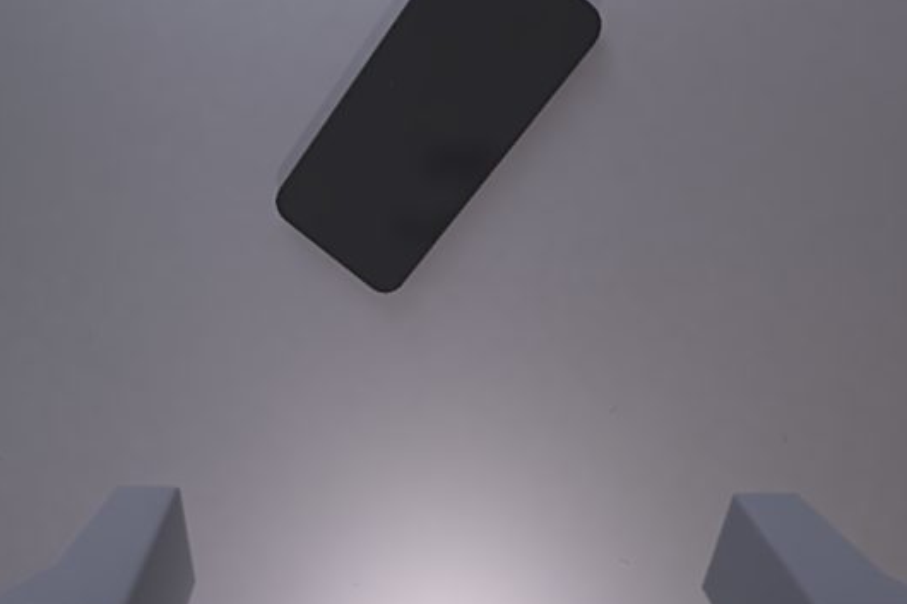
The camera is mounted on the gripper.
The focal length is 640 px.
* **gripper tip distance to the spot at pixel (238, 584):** 321 millimeters
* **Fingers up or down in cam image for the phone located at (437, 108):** up
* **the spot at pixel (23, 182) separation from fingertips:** 321 millimeters
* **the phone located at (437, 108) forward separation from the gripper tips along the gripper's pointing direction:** 234 millimeters
